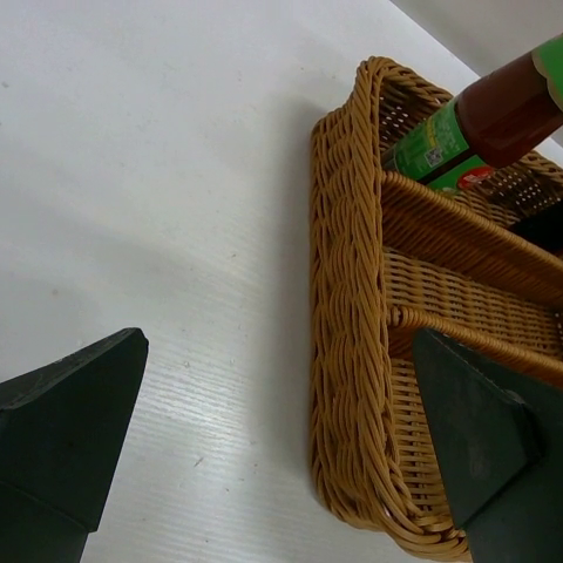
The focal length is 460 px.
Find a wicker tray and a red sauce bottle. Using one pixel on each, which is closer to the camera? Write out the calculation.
Wicker tray: at (408, 258), depth: about 32.9 cm
Red sauce bottle: at (504, 114), depth: about 24.7 cm
Compare the depths: 24.7 < 32.9
Answer: red sauce bottle
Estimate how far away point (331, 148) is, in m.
0.299
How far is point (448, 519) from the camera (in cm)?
19.6
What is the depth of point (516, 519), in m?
0.081
